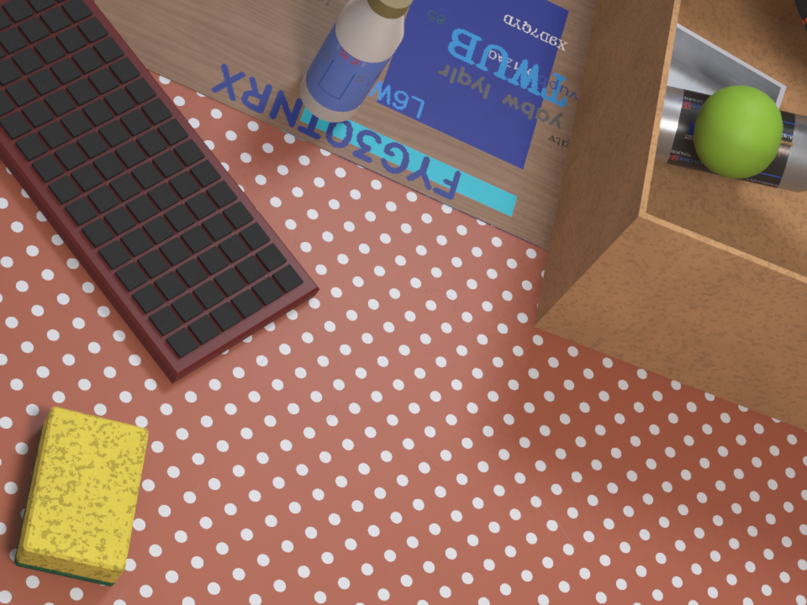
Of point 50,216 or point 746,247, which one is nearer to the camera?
point 50,216

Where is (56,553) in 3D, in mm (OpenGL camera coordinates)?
(-211, -153, -1207)

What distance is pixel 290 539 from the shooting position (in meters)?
1.301

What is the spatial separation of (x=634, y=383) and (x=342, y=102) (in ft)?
0.973

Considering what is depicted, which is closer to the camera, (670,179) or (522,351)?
(522,351)

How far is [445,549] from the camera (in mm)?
1339

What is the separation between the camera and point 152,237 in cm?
134.6

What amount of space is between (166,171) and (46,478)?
25.4 centimetres

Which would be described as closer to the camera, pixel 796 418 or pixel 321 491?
pixel 321 491

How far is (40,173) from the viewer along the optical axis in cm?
133.7

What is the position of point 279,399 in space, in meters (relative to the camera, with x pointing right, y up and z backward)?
(-0.084, -0.066, -1.345)

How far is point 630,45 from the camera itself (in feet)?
4.817

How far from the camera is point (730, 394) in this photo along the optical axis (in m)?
1.470

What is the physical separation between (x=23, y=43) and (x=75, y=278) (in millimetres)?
176

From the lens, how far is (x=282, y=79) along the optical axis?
146.4cm

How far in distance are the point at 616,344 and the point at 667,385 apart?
55mm

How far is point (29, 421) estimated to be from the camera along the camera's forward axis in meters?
1.273

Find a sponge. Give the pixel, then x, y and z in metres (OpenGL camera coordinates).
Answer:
[81,497], at (-0.199, -0.121, -1.229)
